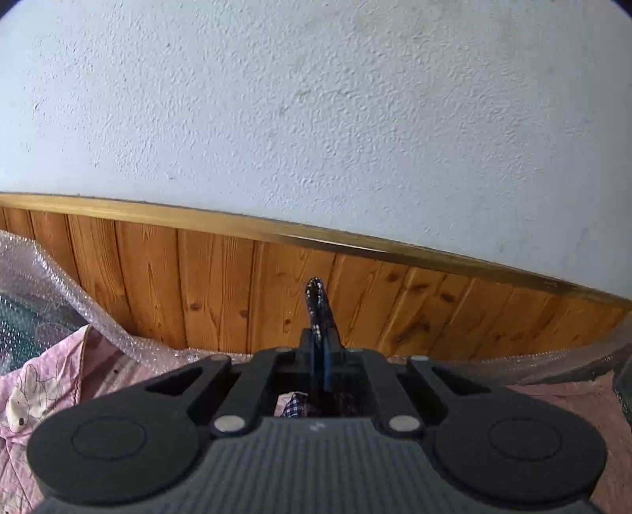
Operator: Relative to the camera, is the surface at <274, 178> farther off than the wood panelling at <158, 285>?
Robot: No
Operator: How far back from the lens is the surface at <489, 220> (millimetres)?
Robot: It's 280 mm away.
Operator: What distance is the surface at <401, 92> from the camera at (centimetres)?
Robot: Around 22.2 cm.
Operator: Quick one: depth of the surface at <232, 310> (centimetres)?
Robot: It's 34.4 cm away.
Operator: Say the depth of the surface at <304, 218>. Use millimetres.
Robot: The depth is 282 mm.
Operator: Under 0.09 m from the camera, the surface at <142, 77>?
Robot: No
